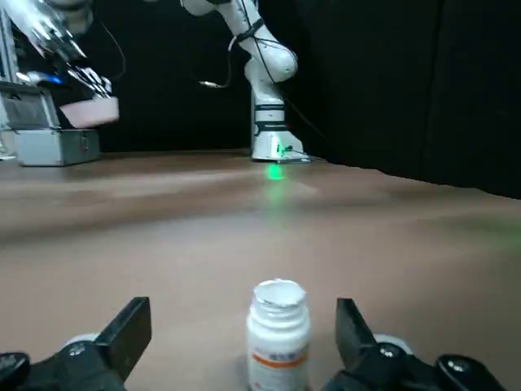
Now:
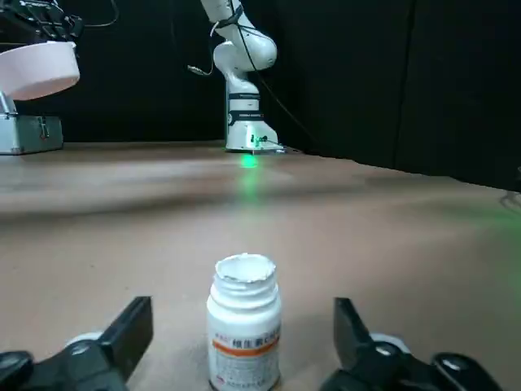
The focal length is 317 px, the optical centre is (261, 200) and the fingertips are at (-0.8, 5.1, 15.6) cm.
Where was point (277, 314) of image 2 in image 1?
[306, 334]
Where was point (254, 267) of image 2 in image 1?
[287, 293]
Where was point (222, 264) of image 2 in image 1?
[261, 289]
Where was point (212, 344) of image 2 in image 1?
[251, 356]
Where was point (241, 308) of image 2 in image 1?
[276, 327]
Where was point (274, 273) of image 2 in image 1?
[304, 298]
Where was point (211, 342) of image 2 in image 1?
[251, 354]
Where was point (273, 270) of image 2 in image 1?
[303, 295]
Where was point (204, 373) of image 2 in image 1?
[243, 379]
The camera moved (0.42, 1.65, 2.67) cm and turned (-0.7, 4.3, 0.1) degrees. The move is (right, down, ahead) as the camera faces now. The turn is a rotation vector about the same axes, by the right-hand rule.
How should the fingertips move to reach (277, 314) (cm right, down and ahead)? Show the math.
Match in image 1: (306, 334)
Lens distortion: small
Corrected for the turn = (306, 334) rotated by (0.7, -4.3, -0.1) degrees = (282, 328)
Shift in y = 328 − 314 = 14 px
Pixels from centre = 328 − 200 = 128 px
Depth = (focal length × move down − pixels from centre × move ahead) / shift = (317 × 1.65 − 128 × 2.67) / 14 = (523.05 − 341.76) / 14 = 181.29 / 14 = 12.9 cm
Right of the camera = (x − centre x) × depth / focal length = (277 − 261) × 12.9 / 317 = 0.7 cm
Down from the camera = (y − centre y) × depth / focal length = (314 − 200) × 12.9 / 317 = 4.6 cm
From the fingertips = (right, down, depth) − fingertips = (0.7, 4.6, 12.9) − (-0.8, 5.1, 15.6) = (1.5, -0.5, -2.7) cm
Between the fingers? maybe
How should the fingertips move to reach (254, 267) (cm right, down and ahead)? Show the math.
Match in image 1: (287, 293)
Lens distortion: small
Corrected for the turn = (287, 293) rotated by (0.7, -4.3, -0.1) degrees = (263, 288)
Shift in y = 288 − 267 = 21 px
Pixels from centre = 288 − 200 = 88 px
Depth = (focal length × move down − pixels from centre × move ahead) / shift = (317 × 1.65 − 88 × 2.67) / 21 = (523.05 − 234.96) / 21 = 288.09 / 21 = 13.7 cm
Right of the camera = (x − centre x) × depth / focal length = (254 − 261) × 13.7 / 317 = -0.3 cm
Down from the camera = (y − centre y) × depth / focal length = (267 − 200) × 13.7 / 317 = 2.9 cm
From the fingertips = (right, down, depth) − fingertips = (-0.3, 2.9, 13.7) − (-0.8, 5.1, 15.6) = (0.5, -2.2, -1.9) cm
Between the fingers? no
